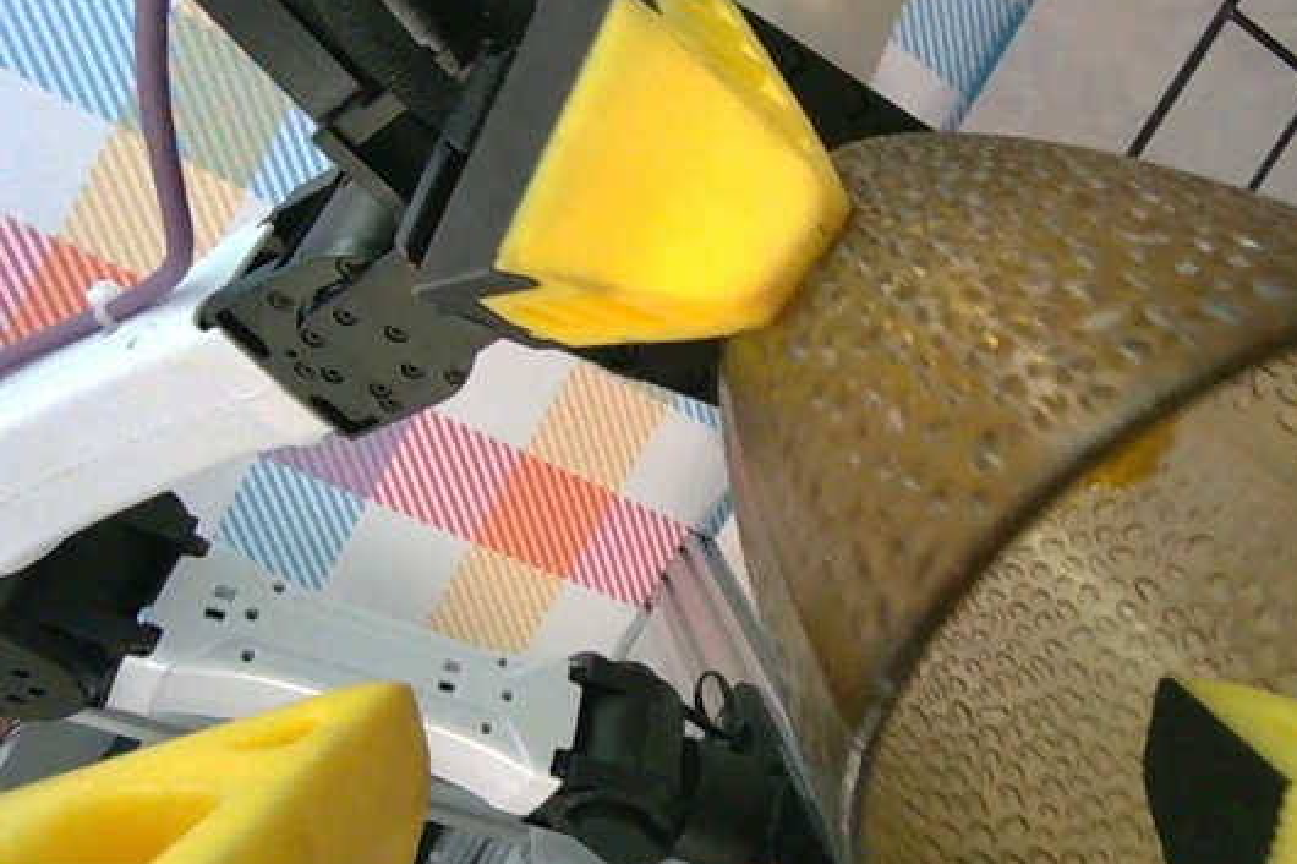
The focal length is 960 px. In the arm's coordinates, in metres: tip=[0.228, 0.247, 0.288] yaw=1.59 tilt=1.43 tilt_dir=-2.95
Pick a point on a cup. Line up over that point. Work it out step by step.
Cup: pixel (1102, 515)
Spot straight below the gripper: (943, 795)
Error right in the picture ≈ 0.022 m
Error up in the picture ≈ 0.033 m
Picture right, in the arm's axes = (cos(yaw), sin(yaw)) = (cos(1.59), sin(1.59)) = (-0.019, 1.000)
Picture up, in the arm's axes = (-sin(yaw), cos(yaw)) = (-1.000, -0.019)
Move = error right × picture right + error up × picture up = 0.022 × (-0.019, 1.000) + 0.033 × (-1.000, -0.019) = (-0.033, 0.021) m
Goal = tip + move = (0.228, 0.247) + (-0.033, 0.021) = (0.195, 0.268) m
Distance to move = √((-0.033)² + 0.021²) = 0.039 m
Lined up before the move (within 0.02 m)? 0.039 ≥ 0.02, so no
